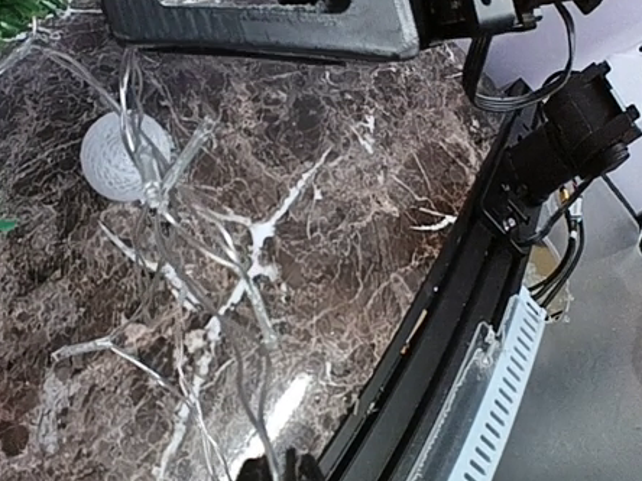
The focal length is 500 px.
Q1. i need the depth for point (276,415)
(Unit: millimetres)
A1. Around 263 mm.

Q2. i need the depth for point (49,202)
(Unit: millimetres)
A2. Around 245 mm.

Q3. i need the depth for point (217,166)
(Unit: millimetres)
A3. Around 312 mm.

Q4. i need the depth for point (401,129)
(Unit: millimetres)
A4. Around 430 mm.

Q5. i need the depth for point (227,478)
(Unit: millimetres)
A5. Around 234 mm.

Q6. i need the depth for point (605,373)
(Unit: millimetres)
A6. Around 444 mm.

